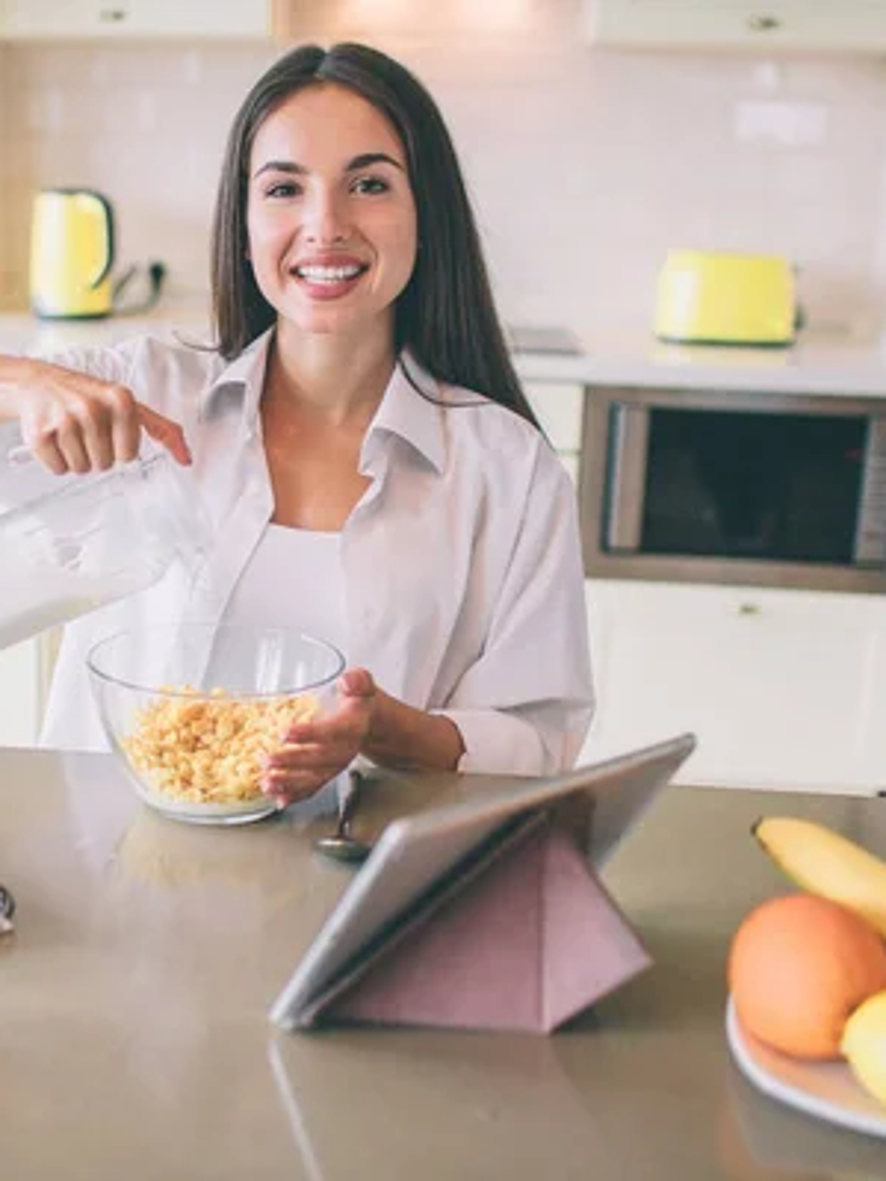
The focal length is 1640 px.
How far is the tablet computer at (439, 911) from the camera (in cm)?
93.4
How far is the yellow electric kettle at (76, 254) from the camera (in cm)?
334.6
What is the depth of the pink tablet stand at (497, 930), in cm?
95.1
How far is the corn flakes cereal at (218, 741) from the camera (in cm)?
120.1
